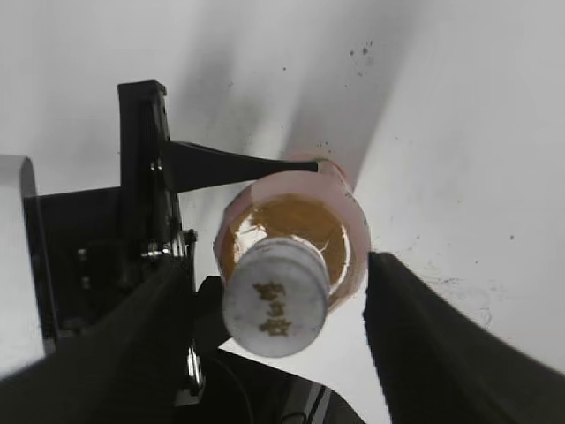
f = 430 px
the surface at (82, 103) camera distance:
0.35 metres
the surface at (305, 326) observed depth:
0.12 metres
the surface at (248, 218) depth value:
0.16 metres
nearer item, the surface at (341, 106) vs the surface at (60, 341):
The surface at (60, 341)
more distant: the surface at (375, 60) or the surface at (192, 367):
The surface at (375, 60)
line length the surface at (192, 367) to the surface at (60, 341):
0.08 metres
